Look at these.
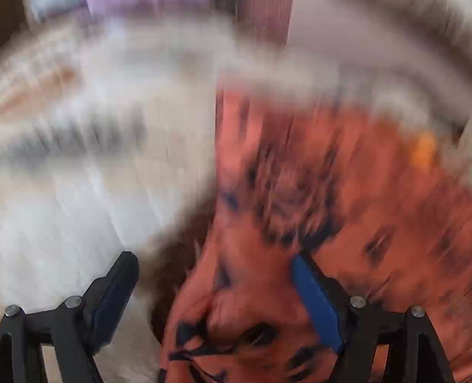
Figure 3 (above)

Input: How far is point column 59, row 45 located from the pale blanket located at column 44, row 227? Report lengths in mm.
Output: The distance is about 349 millimetres.
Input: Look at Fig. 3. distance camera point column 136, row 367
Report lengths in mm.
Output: The depth is 78 millimetres.
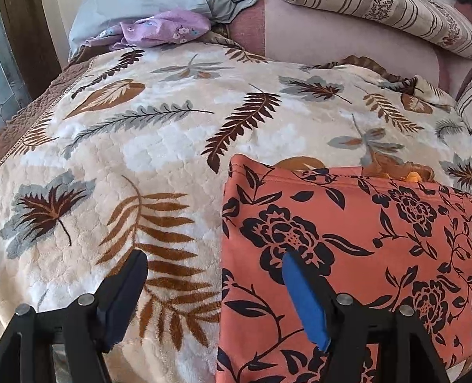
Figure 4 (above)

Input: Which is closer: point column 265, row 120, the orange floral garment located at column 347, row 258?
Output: The orange floral garment located at column 347, row 258 is the nearer one.
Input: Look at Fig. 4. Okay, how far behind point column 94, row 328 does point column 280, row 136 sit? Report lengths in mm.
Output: Point column 280, row 136 is farther by 263 millimetres.
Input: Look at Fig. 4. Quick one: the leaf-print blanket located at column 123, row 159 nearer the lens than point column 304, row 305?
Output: No.
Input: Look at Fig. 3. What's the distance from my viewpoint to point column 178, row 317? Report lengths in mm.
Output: Close to 93 millimetres.
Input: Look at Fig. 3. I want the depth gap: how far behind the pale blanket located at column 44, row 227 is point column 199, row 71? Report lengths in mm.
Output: Approximately 122 millimetres.
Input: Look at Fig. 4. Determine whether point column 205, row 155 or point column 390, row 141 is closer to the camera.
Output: Looks like point column 205, row 155.
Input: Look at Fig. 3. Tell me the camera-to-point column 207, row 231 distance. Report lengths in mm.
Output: Depth: 127 millimetres.
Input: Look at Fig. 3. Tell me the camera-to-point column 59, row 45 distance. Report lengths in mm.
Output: It's roughly 244 millimetres from the lens.
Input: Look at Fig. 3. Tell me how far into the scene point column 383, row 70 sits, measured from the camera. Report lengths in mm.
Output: Depth: 350 millimetres.
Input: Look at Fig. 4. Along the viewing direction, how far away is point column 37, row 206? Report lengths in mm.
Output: Roughly 207 millimetres.
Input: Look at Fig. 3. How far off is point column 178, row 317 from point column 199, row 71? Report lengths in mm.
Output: Estimated: 229 millimetres.
